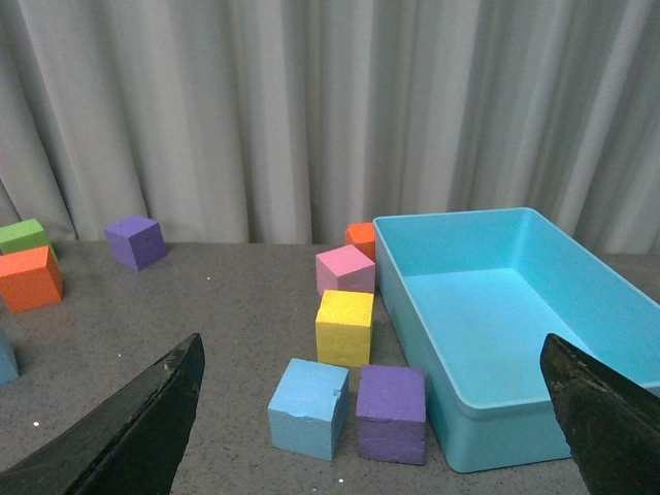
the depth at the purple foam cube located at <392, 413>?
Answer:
Roughly 0.343 m from the viewpoint.
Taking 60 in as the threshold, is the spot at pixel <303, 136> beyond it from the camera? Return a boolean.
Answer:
false
